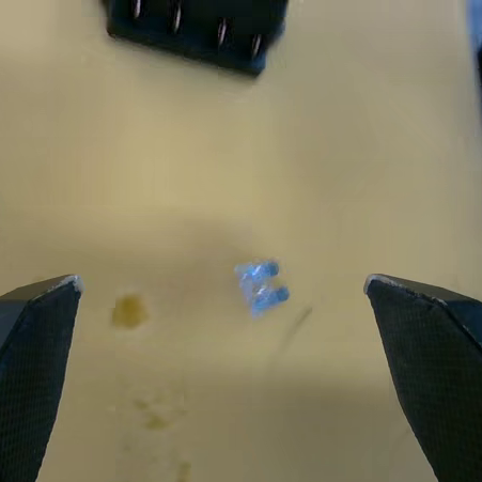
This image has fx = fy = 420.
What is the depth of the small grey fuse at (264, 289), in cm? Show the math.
Actual span ≈ 1.6 cm
Opposite edges: (254, 264), (271, 307)
Span in the image = √((271 − 254)² + (307 − 264)²) = 46 px
Distance = focal length × actual span / span in the image = 420 × 1.6 / 46 = 14.6 cm
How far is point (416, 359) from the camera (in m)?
0.081
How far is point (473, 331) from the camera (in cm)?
6.7
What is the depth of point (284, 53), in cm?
17.4
